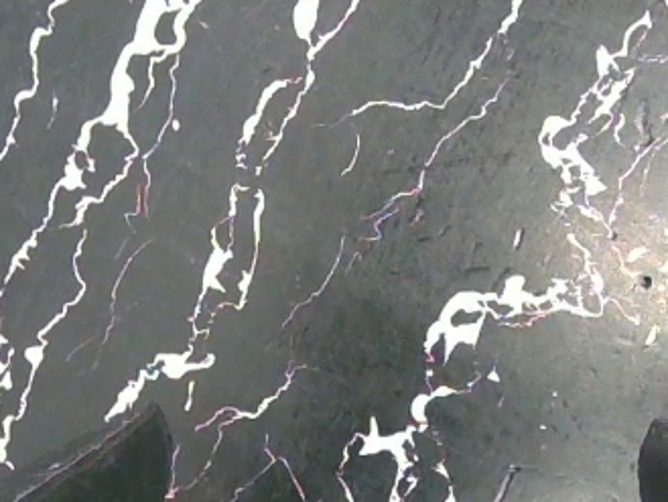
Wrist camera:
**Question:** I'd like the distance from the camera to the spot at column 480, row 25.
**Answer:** 28.6 cm

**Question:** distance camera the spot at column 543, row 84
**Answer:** 28.0 cm

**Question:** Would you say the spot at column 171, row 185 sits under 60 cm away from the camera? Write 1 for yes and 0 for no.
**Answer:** 1

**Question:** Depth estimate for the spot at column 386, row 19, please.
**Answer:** 29.3 cm

